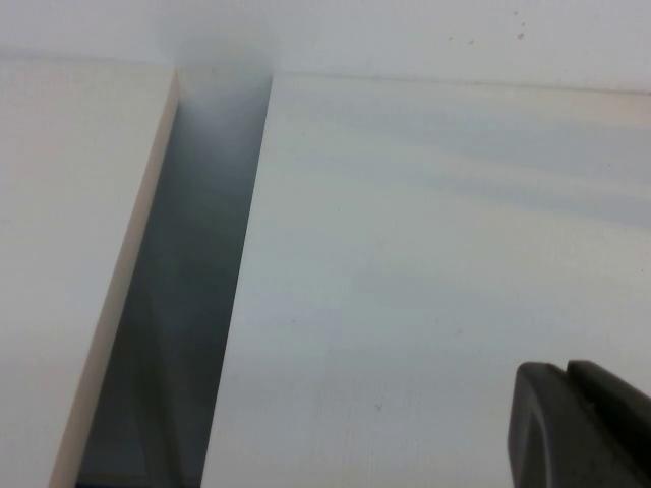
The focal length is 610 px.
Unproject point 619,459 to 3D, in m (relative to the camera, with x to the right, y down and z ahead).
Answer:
(0.038, 0.026, 0.078)

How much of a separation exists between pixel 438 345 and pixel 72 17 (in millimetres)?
427

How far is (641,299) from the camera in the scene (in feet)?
1.168

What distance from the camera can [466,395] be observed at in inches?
11.83

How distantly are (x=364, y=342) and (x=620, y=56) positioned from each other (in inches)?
15.06

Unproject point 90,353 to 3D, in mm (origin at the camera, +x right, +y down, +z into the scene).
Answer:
(-118, 52, 315)

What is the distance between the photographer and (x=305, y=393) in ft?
0.977

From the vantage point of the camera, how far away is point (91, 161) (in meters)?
0.442

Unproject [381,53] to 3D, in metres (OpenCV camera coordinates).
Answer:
(0.053, -0.174, 0.539)

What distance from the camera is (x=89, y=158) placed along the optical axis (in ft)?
1.462

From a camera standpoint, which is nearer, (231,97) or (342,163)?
(342,163)

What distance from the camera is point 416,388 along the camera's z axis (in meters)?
0.303

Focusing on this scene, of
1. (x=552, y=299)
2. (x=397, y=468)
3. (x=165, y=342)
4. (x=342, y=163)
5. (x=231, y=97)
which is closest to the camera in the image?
(x=397, y=468)

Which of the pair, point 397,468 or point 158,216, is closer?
point 397,468

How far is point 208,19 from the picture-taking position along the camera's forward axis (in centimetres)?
52.5

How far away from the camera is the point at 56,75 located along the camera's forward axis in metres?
0.539

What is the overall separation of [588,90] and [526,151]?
0.133 metres

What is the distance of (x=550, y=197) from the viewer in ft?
1.406

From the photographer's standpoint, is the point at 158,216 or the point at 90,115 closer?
the point at 90,115

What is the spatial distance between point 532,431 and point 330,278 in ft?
0.863

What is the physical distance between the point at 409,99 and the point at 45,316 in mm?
343

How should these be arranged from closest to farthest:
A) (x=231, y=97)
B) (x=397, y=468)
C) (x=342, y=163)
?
(x=397, y=468)
(x=342, y=163)
(x=231, y=97)

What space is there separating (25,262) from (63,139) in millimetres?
137
